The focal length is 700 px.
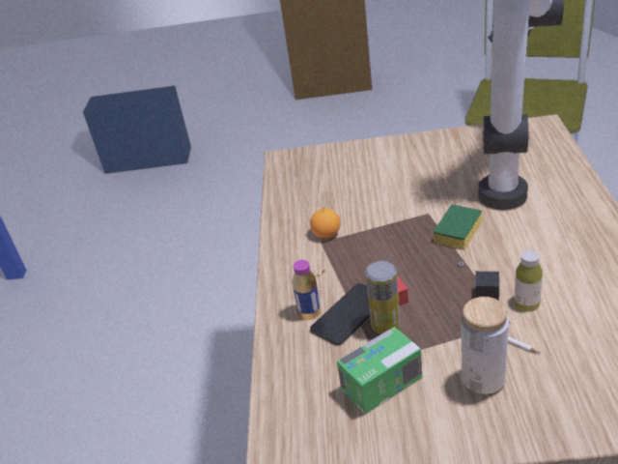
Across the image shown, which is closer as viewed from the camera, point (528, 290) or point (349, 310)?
point (528, 290)

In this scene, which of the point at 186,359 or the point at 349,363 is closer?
the point at 349,363

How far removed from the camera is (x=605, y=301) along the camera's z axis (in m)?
1.248

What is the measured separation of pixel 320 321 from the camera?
1.291 meters

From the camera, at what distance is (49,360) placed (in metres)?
2.667

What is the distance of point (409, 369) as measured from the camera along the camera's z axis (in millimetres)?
1130

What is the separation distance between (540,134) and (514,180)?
31.0 centimetres

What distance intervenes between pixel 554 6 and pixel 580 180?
0.391m

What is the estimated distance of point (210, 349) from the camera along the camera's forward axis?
102.35 inches

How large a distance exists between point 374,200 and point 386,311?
43.7 centimetres

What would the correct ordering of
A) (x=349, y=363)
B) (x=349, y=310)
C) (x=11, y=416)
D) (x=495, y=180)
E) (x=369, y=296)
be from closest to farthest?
(x=349, y=363), (x=369, y=296), (x=349, y=310), (x=495, y=180), (x=11, y=416)

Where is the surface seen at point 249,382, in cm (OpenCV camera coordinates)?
(-20.8, 52.5, 244.4)

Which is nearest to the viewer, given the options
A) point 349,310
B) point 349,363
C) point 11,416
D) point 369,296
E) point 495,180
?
point 349,363

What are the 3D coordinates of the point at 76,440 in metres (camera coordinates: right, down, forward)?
(-0.777, 0.696, 2.338)

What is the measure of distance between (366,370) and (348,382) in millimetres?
42

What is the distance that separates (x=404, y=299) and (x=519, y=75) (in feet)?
1.554

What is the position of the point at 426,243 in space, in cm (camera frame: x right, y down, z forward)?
(24.3, 2.3, 144.7)

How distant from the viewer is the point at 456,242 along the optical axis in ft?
4.626

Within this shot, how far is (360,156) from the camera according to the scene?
1763 millimetres

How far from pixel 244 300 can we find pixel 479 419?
1.792 m

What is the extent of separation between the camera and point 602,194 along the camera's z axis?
59.12 inches

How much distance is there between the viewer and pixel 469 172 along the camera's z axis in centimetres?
163.8
